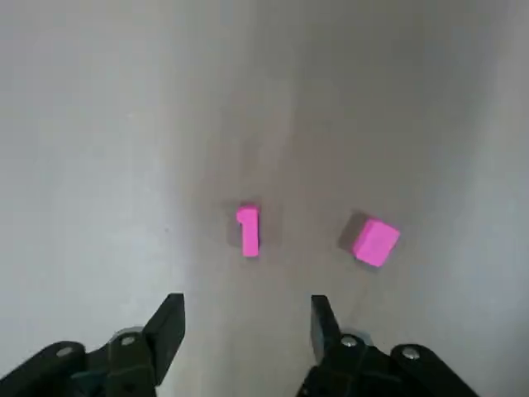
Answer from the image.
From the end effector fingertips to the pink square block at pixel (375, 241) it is 0.13 m.
